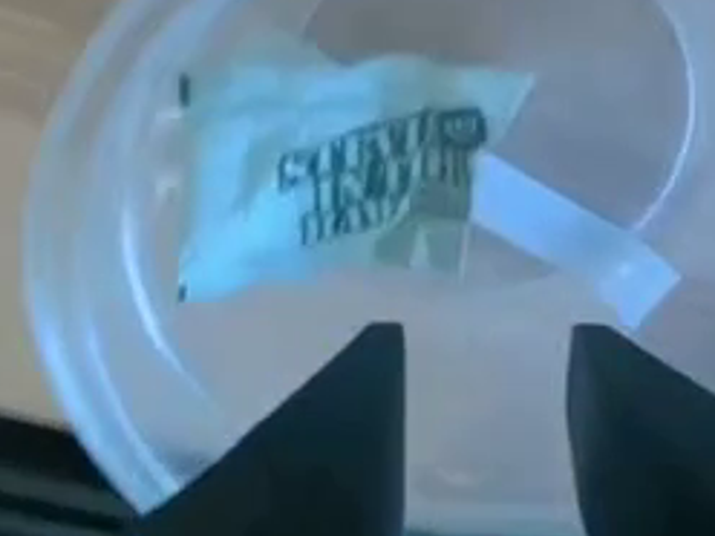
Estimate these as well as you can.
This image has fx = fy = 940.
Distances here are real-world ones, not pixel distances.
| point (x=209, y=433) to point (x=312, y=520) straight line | 11.5cm |
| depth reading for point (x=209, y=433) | 17.3cm |
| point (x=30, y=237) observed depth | 15.6cm |
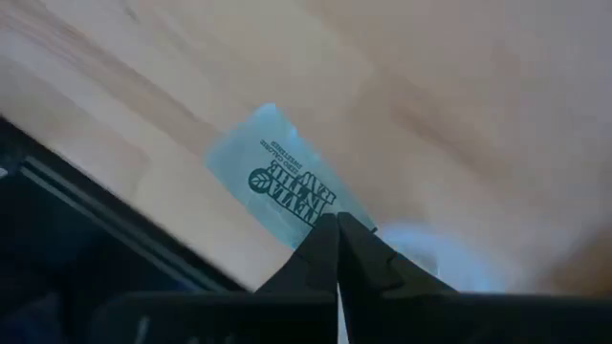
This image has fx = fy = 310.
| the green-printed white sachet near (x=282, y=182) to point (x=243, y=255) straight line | 13.7cm |
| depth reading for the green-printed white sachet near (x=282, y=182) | 10.8cm |
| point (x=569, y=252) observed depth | 18.9cm |
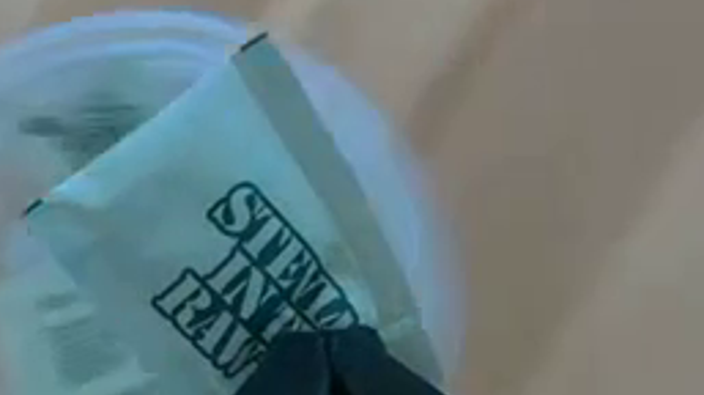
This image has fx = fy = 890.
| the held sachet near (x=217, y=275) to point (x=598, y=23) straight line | 13.7cm |
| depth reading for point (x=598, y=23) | 21.4cm |
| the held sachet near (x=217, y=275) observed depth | 10.8cm |
